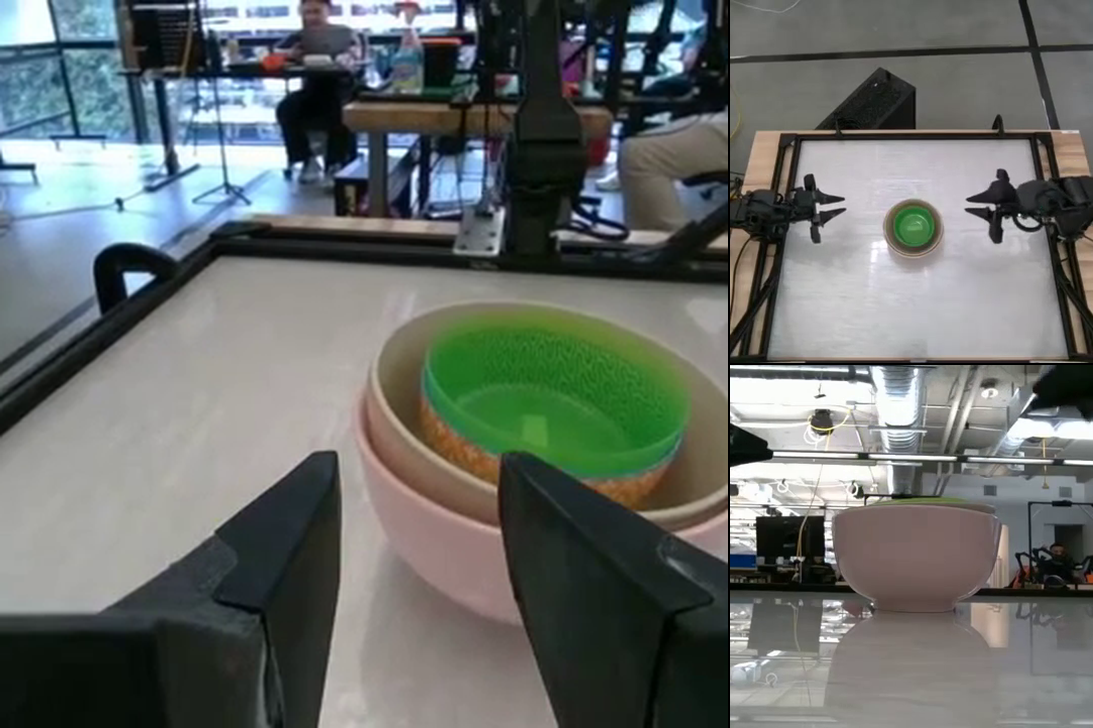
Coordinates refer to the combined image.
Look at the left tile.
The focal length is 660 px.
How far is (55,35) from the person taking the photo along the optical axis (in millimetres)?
4209

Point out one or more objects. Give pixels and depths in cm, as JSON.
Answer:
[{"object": "grey-beige bowl", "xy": [717, 457], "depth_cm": 28.7}]

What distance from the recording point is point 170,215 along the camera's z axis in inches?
151.14

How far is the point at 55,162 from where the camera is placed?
5.129 m

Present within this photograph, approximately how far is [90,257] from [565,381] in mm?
3308

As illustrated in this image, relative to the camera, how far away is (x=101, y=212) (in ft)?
13.020

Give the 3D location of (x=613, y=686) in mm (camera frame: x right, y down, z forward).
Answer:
(26, 34, 67)

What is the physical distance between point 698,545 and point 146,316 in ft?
1.754

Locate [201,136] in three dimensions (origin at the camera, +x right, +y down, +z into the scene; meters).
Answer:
(-1.109, -1.545, 4.447)

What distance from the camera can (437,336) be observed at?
1.086 ft

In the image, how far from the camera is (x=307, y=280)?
72.3cm

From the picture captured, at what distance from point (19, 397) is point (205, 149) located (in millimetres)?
4347

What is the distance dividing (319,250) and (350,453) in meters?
0.398

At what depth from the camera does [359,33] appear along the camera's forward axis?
363.5 cm

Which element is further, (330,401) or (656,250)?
(656,250)

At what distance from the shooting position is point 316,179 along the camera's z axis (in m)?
4.118

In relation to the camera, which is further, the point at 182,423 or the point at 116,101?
the point at 116,101

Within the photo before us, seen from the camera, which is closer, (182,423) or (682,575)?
(682,575)
